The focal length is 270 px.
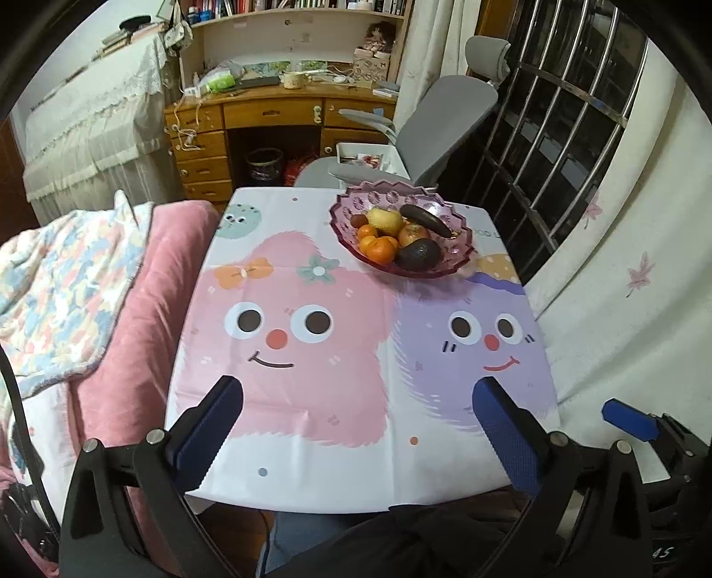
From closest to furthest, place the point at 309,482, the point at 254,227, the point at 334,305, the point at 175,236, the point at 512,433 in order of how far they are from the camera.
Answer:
the point at 512,433 → the point at 309,482 → the point at 334,305 → the point at 254,227 → the point at 175,236

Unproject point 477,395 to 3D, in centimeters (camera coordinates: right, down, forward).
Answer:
(5.2, 4.0, 10.3)

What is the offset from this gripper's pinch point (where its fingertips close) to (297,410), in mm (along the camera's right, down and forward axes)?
(-79, 116, 223)

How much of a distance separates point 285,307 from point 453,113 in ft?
2.42

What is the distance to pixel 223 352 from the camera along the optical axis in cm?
38.4

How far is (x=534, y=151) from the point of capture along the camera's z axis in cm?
57.5

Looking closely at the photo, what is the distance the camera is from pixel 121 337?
1.582 feet

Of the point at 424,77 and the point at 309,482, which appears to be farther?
the point at 424,77

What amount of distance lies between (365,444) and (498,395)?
11.74 inches

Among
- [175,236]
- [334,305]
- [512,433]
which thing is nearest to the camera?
[512,433]

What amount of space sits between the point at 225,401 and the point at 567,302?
1.788 ft

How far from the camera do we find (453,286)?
0.51 m

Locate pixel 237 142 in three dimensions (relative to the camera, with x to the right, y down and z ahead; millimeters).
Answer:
(-657, -895, 1246)

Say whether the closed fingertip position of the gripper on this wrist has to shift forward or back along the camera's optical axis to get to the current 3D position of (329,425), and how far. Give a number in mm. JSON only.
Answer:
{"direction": "forward", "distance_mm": 217}

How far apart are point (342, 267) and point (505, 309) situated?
33.4 centimetres

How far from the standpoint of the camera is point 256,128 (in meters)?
1.40

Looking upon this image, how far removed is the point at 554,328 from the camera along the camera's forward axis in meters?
0.44

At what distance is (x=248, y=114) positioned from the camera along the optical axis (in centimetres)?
100.2

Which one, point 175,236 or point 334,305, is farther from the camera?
point 175,236

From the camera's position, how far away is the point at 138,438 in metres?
0.40

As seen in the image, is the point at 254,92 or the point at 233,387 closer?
the point at 233,387

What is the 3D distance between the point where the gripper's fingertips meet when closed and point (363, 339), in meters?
0.30

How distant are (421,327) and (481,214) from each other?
41.8 centimetres

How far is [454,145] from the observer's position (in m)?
0.61

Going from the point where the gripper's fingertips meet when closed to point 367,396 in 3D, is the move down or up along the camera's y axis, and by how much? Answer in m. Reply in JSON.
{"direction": "down", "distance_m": 0.101}

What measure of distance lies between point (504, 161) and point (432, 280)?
59.6cm

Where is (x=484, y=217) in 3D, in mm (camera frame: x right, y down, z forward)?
(349, -227, 654)
